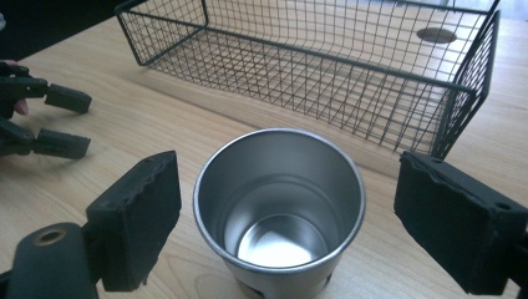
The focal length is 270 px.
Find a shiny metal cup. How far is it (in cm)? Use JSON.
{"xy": [279, 202], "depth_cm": 18.6}
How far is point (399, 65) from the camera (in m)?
0.332
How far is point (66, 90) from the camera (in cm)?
29.7
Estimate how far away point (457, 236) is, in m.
0.068
